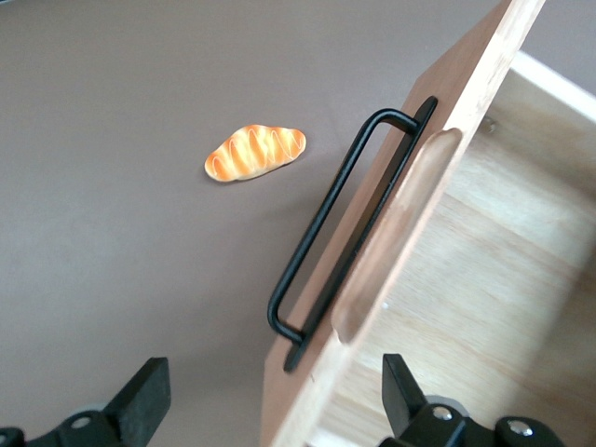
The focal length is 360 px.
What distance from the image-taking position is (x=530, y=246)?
306 mm

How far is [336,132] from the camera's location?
491 millimetres

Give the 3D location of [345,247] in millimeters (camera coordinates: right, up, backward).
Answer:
(31, -13, -251)

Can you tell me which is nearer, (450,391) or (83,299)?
(450,391)

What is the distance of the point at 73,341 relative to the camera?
1.570 ft

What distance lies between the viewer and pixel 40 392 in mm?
479

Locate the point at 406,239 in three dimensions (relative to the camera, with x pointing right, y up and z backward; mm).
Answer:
(59, -6, -201)

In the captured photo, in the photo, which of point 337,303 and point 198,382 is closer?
point 337,303

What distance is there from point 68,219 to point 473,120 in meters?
0.49

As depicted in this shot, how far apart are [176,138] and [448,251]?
36.4 centimetres

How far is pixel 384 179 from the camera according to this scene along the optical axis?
0.803ft

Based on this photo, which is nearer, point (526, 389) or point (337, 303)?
point (337, 303)

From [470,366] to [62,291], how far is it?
49.0cm

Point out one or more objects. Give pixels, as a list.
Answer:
- handle (321, 224)

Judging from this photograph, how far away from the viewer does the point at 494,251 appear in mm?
303

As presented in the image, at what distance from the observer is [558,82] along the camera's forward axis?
24.0 centimetres

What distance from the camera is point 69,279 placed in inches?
18.65

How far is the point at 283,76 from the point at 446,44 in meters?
0.23
